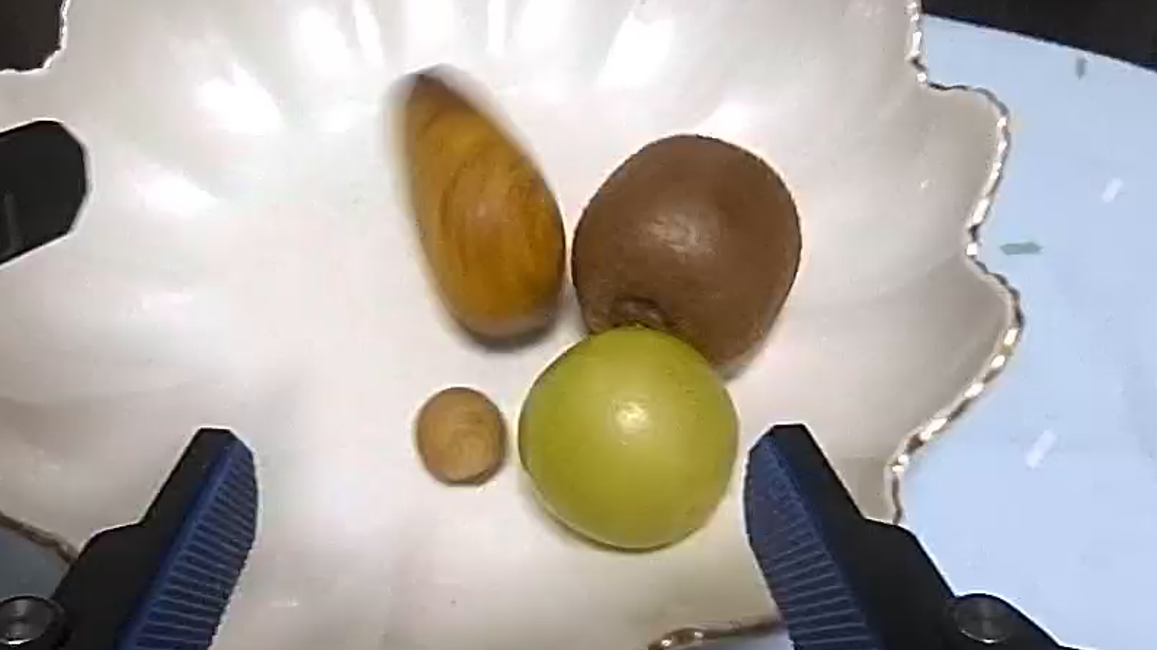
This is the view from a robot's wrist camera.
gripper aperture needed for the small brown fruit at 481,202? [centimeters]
3.6

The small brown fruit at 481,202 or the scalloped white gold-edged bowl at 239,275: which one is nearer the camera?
small brown fruit

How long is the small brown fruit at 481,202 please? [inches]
2.9

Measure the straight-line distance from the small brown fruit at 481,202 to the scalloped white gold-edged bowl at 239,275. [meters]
0.087

